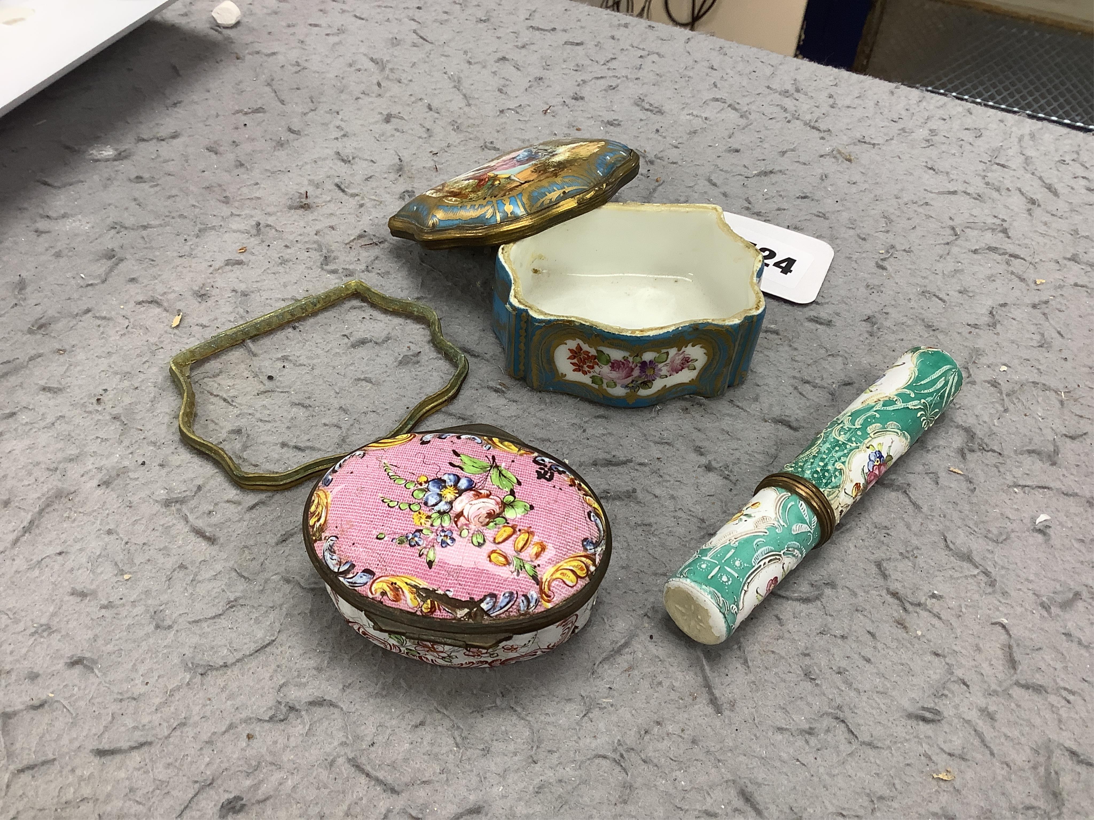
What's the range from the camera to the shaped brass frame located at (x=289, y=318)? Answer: 37.4cm
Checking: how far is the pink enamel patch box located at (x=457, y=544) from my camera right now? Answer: 28.0cm
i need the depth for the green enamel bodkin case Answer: 31.0cm
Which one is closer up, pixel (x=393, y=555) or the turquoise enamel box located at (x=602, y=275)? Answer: pixel (x=393, y=555)
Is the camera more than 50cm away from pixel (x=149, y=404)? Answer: no
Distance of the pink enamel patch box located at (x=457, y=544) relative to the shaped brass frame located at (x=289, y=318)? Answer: 12.5cm
